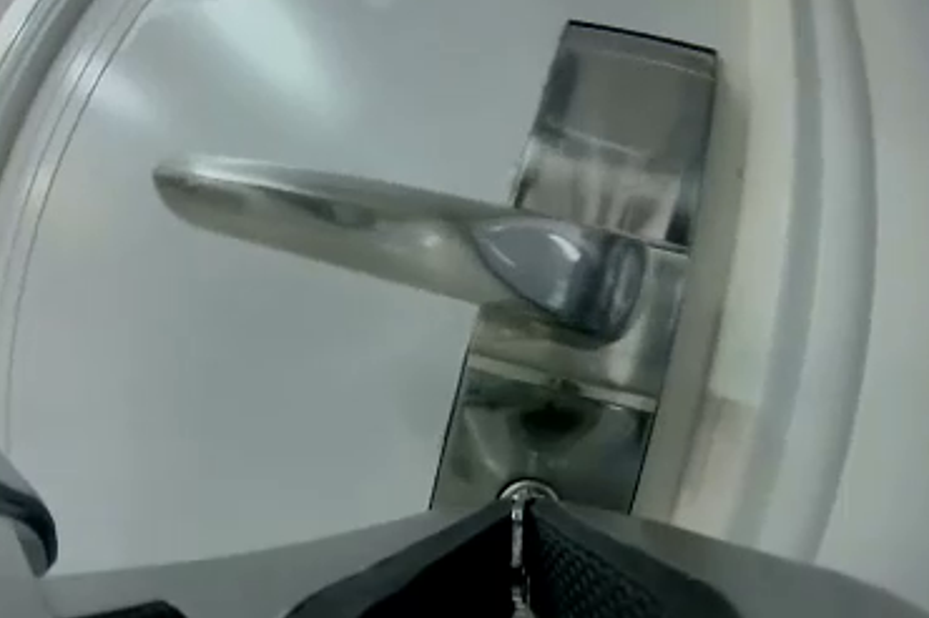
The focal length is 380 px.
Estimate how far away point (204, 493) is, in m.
0.138
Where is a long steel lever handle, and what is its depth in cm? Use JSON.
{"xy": [566, 277], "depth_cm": 6.9}
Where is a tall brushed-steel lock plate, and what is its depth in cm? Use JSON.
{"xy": [551, 405], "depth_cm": 11.9}
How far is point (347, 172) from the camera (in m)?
0.149
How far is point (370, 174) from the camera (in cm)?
14.7
